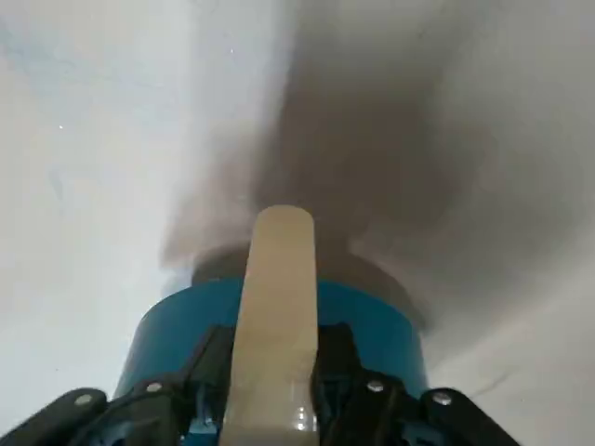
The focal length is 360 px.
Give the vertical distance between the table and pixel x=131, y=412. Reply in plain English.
It's 15 cm up.
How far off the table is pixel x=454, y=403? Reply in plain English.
Its height is 14 cm.
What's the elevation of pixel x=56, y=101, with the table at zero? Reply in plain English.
Its height is 0 cm.
